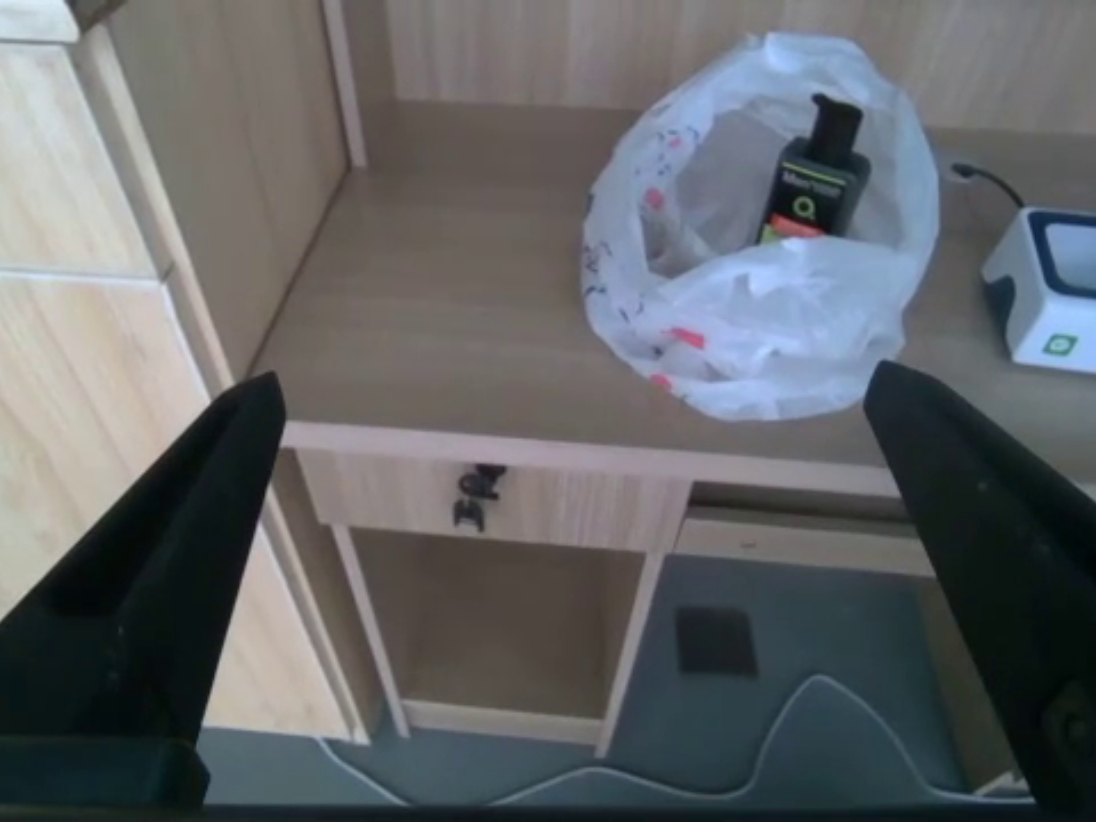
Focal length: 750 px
the counter located at (457, 341) vs the shopping bag located at (754, 252), which is further away
(a) the counter
(b) the shopping bag
Answer: a
I'd like to know the width of the shopping bag located at (754, 252).
(a) 259 millimeters
(b) 487 millimeters
Answer: a
For the log: distance between the shopping bag located at (754, 252) and the counter located at (457, 341)?
(a) 60 millimeters
(b) 31 millimeters
(c) 228 millimeters
(d) 117 millimeters
Answer: c
how far away is the dark bottle located at (811, 179) from the camera in this shot
(a) 548 millimeters
(b) 287 millimeters
(c) 150 millimeters
(d) 79 millimeters
Answer: a
